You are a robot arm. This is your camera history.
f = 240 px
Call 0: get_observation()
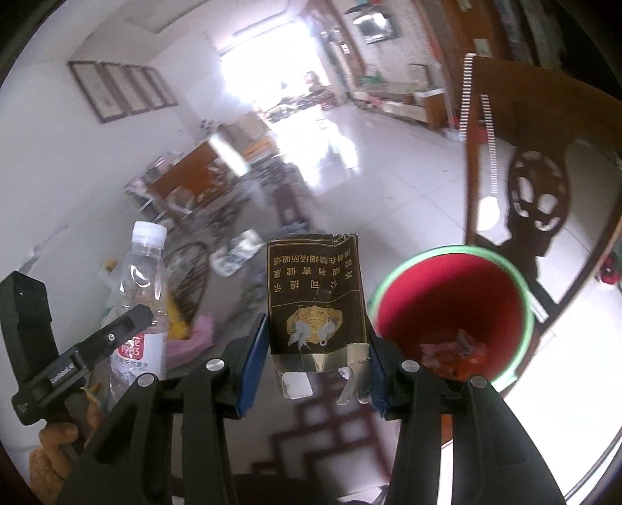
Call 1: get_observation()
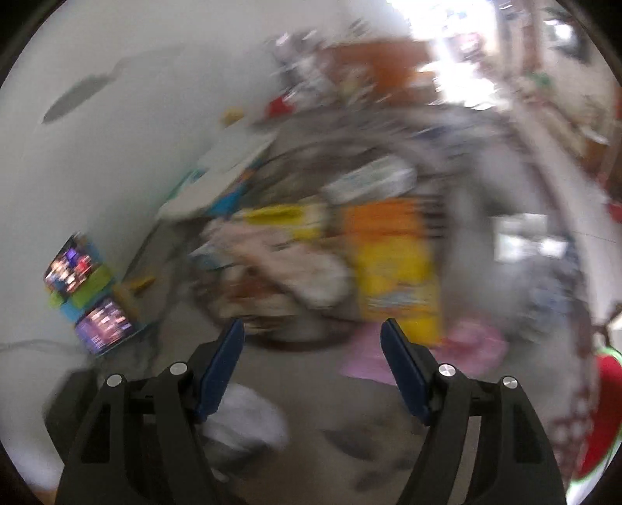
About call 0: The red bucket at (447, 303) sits 14.8 in from the camera.
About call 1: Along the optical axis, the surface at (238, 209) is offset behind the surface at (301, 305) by 5.3 in.
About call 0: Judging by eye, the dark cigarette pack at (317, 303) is 4.1 in from the camera.
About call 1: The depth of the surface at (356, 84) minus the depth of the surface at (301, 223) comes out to 9.8 in.
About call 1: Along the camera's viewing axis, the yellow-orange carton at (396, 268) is 7.1 in out.
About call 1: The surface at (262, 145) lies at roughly 18.4 in from the camera.
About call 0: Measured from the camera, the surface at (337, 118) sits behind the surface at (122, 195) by 88.4 in.
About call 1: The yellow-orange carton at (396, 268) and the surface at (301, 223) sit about 5.2 in from each other.
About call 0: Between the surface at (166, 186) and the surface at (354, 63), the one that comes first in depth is the surface at (166, 186).
